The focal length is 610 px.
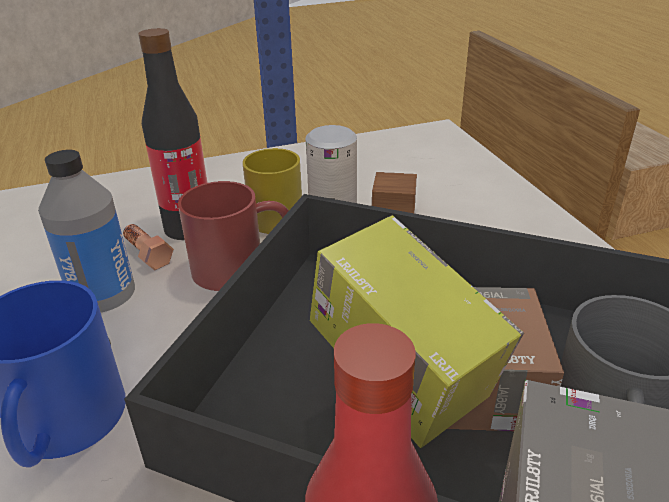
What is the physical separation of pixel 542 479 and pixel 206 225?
0.428 m

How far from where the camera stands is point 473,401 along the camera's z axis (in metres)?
0.412

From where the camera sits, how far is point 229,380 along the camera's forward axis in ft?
1.705

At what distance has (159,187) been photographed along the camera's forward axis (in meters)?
0.672

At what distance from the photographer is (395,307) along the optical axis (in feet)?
1.250

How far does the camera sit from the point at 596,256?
0.546m

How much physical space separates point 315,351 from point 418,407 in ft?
0.585

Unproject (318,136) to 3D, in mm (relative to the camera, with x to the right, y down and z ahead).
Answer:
(-16, -117, 615)

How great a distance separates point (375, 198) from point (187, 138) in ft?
0.721

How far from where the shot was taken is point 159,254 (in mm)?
650

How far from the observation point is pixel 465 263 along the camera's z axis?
1.975 feet

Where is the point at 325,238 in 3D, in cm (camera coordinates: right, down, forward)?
(-1.0, -1.4, 65.1)

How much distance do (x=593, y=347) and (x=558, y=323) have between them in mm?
65

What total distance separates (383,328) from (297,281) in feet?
1.321

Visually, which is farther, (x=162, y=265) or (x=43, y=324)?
(x=162, y=265)

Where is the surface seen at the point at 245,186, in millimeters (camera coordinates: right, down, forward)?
(-93, -67, 628)

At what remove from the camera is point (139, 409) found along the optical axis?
1.347ft

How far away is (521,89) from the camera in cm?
194.0

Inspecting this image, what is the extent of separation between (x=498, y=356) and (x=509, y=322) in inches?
0.90
